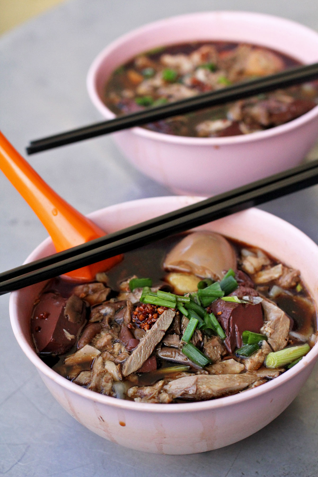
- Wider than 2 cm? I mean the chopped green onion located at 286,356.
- No
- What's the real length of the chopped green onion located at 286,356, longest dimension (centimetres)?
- 2.4 cm
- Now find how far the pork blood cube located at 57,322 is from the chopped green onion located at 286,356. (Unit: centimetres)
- 11.9 cm
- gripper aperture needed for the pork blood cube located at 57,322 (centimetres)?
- 2.6 cm
